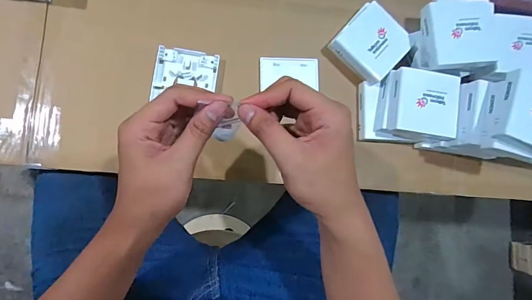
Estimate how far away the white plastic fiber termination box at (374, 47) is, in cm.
48.2
